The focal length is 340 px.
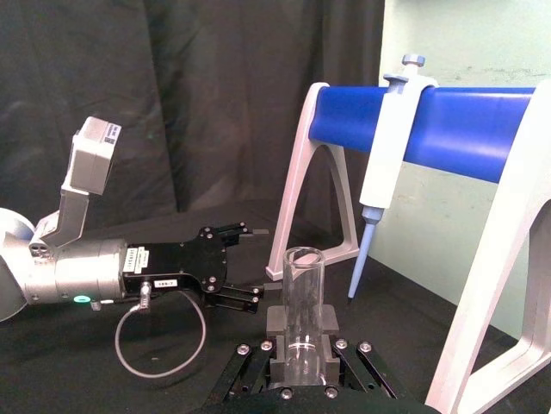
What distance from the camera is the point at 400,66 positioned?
78.1 centimetres

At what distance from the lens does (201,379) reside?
1.126ft

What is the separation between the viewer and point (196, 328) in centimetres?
41.2

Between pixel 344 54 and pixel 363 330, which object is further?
pixel 344 54

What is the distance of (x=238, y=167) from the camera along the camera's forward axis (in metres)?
0.815

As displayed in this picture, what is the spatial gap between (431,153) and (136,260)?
0.948 feet

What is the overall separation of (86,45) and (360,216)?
0.694 m

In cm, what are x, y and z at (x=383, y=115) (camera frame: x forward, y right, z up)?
(30.0, 9.6, 8.2)

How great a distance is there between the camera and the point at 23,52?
56.6cm

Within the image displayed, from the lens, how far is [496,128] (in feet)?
0.820

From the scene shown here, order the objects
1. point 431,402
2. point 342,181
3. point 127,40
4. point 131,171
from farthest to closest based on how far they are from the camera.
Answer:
point 131,171 → point 127,40 → point 342,181 → point 431,402

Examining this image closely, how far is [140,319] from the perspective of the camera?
0.427 m

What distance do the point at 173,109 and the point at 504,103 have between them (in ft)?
1.987

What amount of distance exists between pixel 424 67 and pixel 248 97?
390mm

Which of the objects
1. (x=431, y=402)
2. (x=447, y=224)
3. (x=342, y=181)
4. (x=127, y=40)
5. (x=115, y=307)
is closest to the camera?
(x=431, y=402)

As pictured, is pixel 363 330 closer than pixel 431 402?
No

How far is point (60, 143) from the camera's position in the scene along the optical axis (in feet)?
2.084

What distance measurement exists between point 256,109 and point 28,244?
1.901 ft

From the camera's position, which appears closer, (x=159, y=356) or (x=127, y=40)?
(x=159, y=356)

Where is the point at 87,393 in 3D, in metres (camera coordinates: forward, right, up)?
(0.328, -0.183, -0.182)

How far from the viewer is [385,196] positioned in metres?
0.315

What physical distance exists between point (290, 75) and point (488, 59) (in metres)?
0.388

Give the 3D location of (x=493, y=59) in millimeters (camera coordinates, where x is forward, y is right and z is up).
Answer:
(609, 397, 269)
